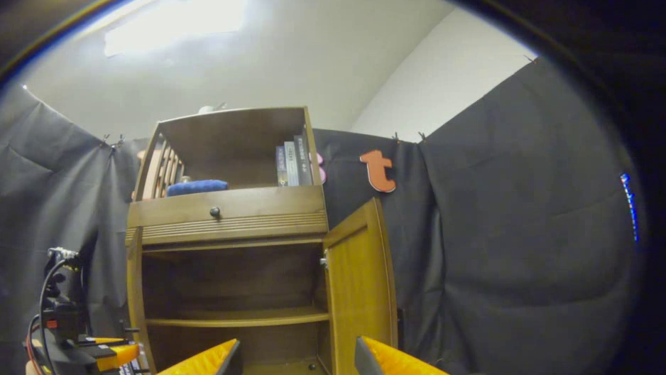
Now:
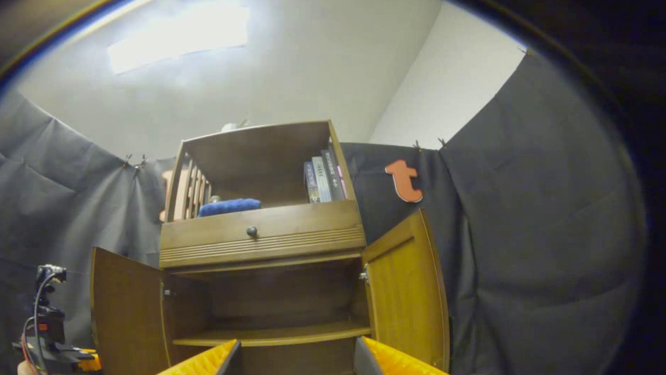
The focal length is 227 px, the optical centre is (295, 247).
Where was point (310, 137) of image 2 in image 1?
[285, 122]
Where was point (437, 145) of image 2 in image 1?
[417, 139]
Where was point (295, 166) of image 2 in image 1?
[268, 150]
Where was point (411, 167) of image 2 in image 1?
[387, 158]
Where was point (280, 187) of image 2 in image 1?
[252, 170]
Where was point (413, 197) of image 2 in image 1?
[386, 187]
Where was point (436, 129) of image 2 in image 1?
[418, 123]
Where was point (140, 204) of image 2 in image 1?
[114, 183]
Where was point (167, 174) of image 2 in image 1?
[142, 154]
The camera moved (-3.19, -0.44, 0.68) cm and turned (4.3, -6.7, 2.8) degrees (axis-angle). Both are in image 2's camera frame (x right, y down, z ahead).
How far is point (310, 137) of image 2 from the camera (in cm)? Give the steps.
Match in image 1: (285, 122)
Lens distortion: too large to triangulate
Depth by eye ~ 83.1 cm
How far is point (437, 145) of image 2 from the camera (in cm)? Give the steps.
Match in image 1: (417, 139)
Lens distortion: too large to triangulate
Depth by eye ~ 121.3 cm
